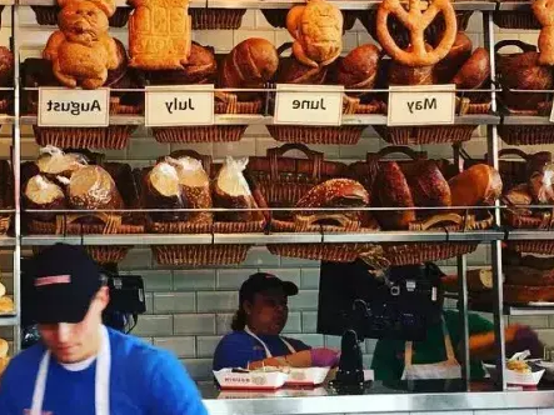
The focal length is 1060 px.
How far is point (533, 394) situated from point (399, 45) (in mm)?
1363

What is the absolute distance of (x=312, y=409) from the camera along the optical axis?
12.1 ft

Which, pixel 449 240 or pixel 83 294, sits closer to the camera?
pixel 83 294

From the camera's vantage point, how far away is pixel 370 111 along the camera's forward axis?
3.94 meters

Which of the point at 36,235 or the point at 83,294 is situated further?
the point at 36,235

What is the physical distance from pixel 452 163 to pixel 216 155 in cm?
121

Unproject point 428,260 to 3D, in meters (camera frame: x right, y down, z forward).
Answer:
(0.57, 0.20, 4.07)

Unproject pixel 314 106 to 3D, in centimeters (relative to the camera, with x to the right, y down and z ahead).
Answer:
(13, -36, 384)

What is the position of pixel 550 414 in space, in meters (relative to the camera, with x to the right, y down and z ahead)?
(0.99, 0.75, 3.94)

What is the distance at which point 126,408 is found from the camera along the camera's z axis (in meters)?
2.49

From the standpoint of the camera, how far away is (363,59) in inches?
154

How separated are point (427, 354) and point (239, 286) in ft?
3.46

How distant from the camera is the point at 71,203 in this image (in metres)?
3.68

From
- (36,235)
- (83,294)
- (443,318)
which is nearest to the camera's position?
(83,294)

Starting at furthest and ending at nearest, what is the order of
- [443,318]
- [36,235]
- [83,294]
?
[443,318], [36,235], [83,294]

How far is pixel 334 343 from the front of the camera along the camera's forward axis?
519cm

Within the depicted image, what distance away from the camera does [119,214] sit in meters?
3.68

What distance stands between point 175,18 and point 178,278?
1.65m

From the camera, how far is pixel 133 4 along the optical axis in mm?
3756

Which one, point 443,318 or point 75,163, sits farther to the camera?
point 443,318

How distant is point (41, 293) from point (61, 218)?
1.35m

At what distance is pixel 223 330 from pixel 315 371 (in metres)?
1.14

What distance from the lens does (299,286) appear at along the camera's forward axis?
514 centimetres
